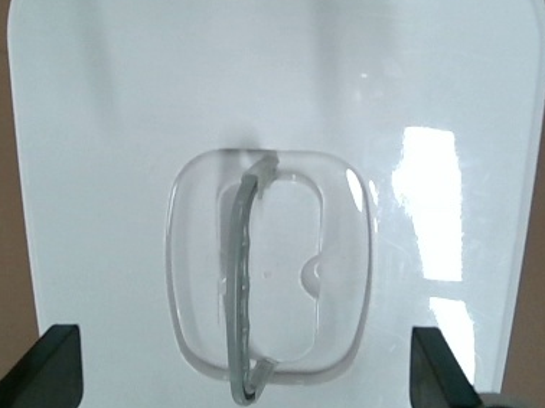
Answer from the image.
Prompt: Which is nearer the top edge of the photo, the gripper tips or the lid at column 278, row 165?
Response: the lid at column 278, row 165

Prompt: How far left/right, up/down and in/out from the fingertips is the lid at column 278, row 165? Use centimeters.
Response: 0.9 to the right, 4.6 up and 9.1 forward

